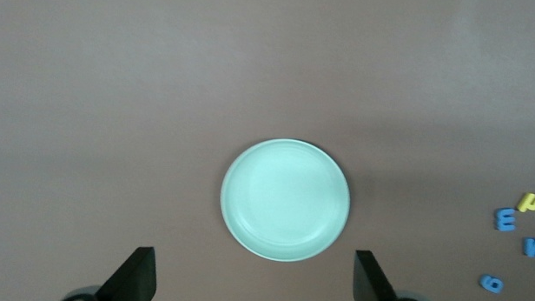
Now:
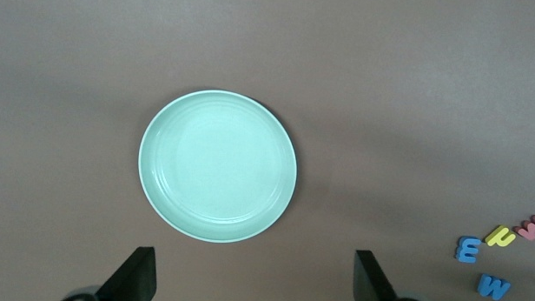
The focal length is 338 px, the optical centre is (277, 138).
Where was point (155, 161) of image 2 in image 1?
[233, 206]
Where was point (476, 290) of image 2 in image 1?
[524, 253]
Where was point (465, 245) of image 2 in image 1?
[502, 216]
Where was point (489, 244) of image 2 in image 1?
[522, 210]
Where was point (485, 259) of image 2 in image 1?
[523, 224]
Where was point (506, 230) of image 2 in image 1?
[533, 195]
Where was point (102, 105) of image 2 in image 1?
[184, 172]
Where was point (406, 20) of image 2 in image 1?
[401, 51]
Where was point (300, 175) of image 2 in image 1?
[349, 190]
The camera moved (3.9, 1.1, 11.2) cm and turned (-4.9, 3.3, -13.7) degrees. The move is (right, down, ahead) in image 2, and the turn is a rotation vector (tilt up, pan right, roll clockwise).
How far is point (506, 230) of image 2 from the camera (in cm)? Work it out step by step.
In image 1: (533, 195)
Lens distortion: small
Without the rotation = (533, 195) rotated by (4.9, -3.3, 13.7) degrees = (484, 218)
Shift in x = 484 - 506 = -22 px
Pixels from centre = 484 - 277 = 207 px
Depth = (focal length * move right - pixels from centre * move ahead) / shift = (338 * 3.9 - 207 * 11.2) / (-22) = (1318.2 - 2318.4) / (-22) = -1000.2 / (-22) = 45.5 cm
